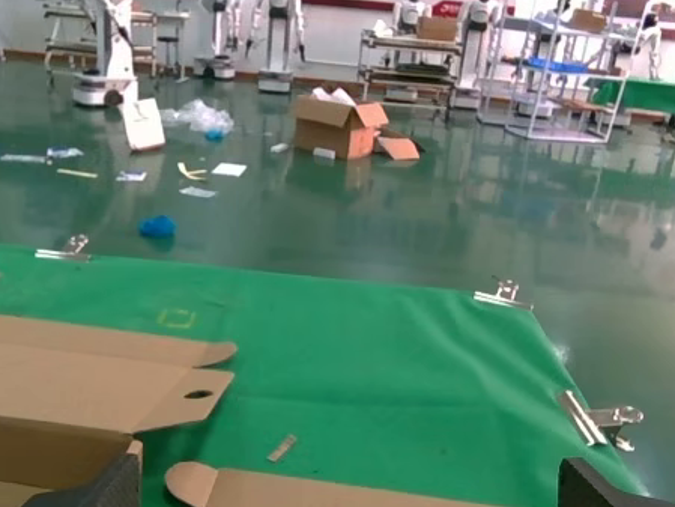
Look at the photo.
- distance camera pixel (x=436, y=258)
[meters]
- Approximately 2.892 m.
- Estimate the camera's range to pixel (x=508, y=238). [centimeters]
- Approximately 318.9 cm.
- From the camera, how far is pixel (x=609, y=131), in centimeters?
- Approximately 545.2 cm.
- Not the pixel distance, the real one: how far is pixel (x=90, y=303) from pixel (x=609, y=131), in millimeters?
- Approximately 5655 mm.
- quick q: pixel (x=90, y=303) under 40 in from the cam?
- Yes.
